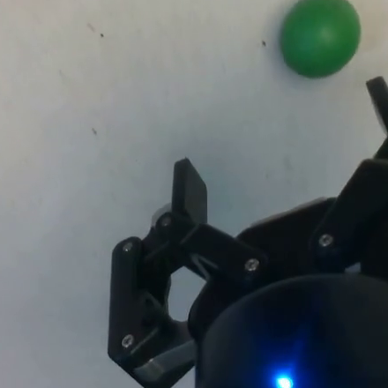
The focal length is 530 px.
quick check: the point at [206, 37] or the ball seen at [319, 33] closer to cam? The ball seen at [319, 33]
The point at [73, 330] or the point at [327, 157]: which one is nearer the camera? The point at [327, 157]
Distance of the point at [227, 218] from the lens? 40.2 cm
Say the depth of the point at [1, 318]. 49.6 cm
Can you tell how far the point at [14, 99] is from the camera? 35.8 cm
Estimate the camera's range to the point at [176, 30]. 32.1 cm
